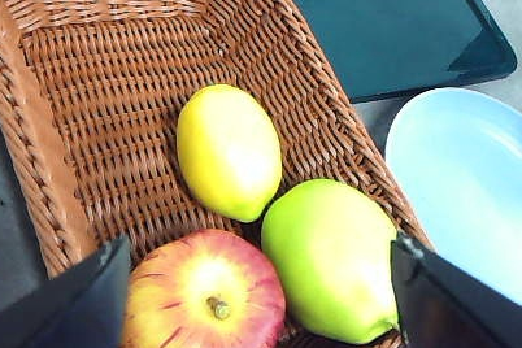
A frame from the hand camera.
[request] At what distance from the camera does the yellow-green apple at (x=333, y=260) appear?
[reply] Approximately 27.9 cm.
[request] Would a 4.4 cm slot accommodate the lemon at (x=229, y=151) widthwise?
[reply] No.
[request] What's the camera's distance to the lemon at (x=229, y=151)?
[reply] Approximately 30.5 cm.
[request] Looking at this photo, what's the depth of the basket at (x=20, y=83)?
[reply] Approximately 28.0 cm.
